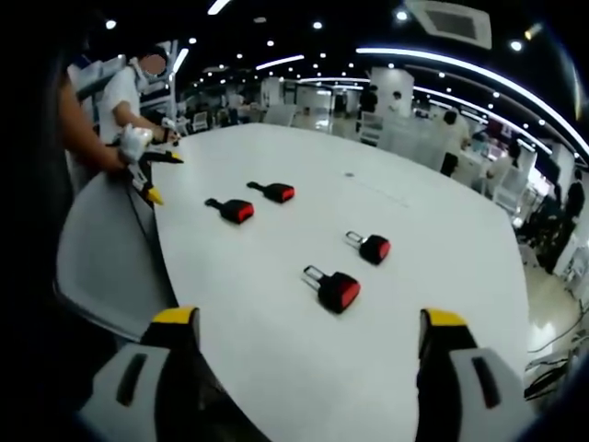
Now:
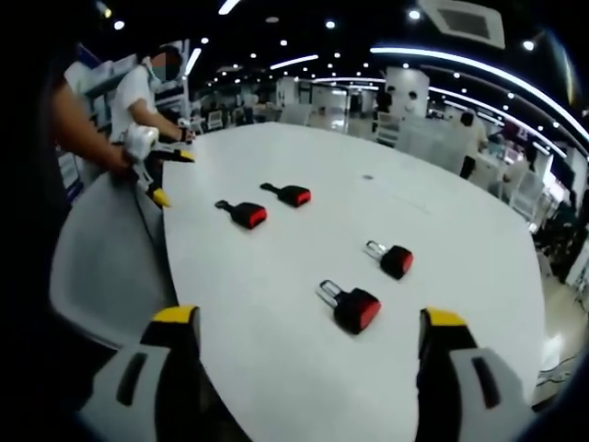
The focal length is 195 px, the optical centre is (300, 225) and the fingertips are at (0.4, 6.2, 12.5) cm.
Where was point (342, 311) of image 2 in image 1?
[325, 293]
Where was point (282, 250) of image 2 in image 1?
[268, 241]
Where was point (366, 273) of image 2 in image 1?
[346, 259]
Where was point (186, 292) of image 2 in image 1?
[181, 285]
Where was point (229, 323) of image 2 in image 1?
[223, 311]
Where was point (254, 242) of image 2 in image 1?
[243, 237]
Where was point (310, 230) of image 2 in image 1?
[294, 223]
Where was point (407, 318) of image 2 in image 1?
[387, 300]
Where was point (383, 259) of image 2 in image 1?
[361, 247]
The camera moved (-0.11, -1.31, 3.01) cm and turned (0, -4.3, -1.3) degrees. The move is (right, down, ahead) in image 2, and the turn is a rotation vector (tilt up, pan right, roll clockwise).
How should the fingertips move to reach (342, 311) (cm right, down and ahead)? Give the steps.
Same point in image 1: (325, 293)
Lens distortion: too large to triangulate
Estimated depth ≈ 21.6 cm
Right of the camera ≈ 5.1 cm
Down from the camera ≈ 10.4 cm
Offset = (right, down, depth) − fingertips = (5.1, 10.4, 21.6) − (0.4, 6.2, 12.5) = (4.7, 4.2, 9.1) cm
If I closed now, would that point be between the fingertips? no
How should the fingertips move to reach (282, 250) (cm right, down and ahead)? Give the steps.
Same point in image 1: (268, 241)
Lens distortion: too large to triangulate
Estimated depth ≈ 33.1 cm
Right of the camera ≈ -3.2 cm
Down from the camera ≈ 4.2 cm
Offset = (right, down, depth) − fingertips = (-3.2, 4.2, 33.1) − (0.4, 6.2, 12.5) = (-3.6, -2.0, 20.6) cm
If I closed now, would that point be between the fingertips? no
